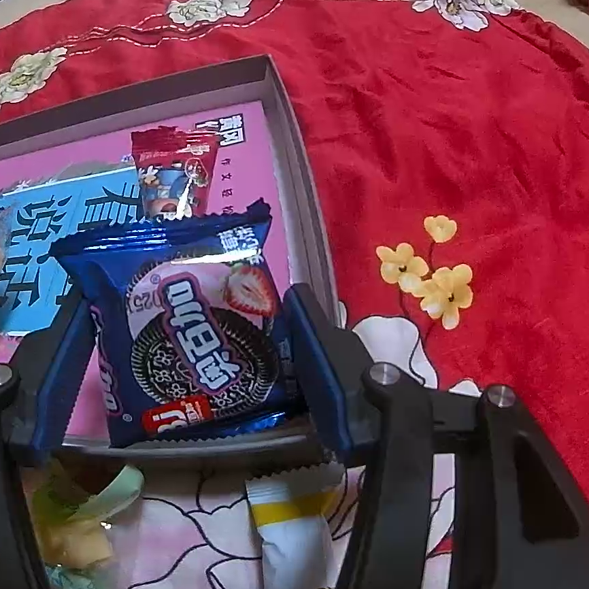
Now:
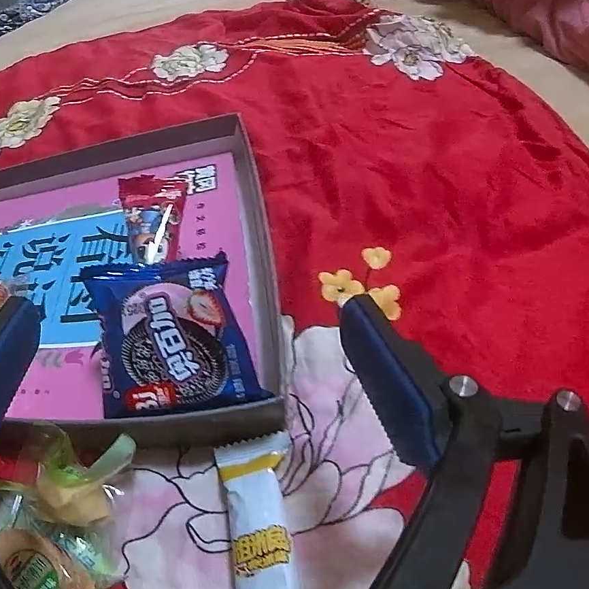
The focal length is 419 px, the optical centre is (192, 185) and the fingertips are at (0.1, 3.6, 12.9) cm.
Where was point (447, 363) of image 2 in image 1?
[532, 365]
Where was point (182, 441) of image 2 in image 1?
[205, 467]
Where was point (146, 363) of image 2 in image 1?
[167, 374]
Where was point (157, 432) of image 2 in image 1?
[172, 460]
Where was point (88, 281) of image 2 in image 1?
[79, 254]
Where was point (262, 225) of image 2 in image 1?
[304, 184]
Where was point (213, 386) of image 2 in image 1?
[259, 391]
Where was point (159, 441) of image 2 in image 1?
[175, 466]
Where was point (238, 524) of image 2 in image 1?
[275, 581]
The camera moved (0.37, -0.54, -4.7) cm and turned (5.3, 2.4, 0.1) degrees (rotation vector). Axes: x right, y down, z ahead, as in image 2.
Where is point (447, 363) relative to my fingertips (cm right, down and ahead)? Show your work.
In image 1: (532, 365)
Lens distortion: too large to triangulate
Depth: about 14.6 cm
Right of the camera: about 11.2 cm
Down from the camera: about 7.8 cm
From the fingertips = (right, down, depth) - fingertips = (11.2, 7.8, 14.6) - (0.1, 3.6, 12.9) = (11.1, 4.2, 1.7) cm
Would closing now pinch that exact spot? no
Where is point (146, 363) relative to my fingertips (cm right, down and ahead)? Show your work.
In image 1: (167, 374)
Lens distortion: large, but it mostly cancels out here
Without the rotation = (167, 374) rotated by (-5.3, -2.4, -0.1) degrees = (148, 424)
Parallax in y = 424 - 363 = 61 px
Pixels from centre = 424 - 185 = 239 px
Depth = (focal length * move down - pixels from centre * move ahead) / parallax = (419 * (-0.54) - 239 * (-4.7)) / 61 = (-226.26 - (-1123.3)) / 61 = 897.04 / 61 = 14.7 cm
Right of the camera: about -1.7 cm
Down from the camera: about 6.7 cm
From the fingertips = (right, down, depth) - fingertips = (-1.7, 6.7, 14.7) - (0.1, 3.6, 12.9) = (-1.8, 3.1, 1.8) cm
Would closing now pinch that exact spot? no
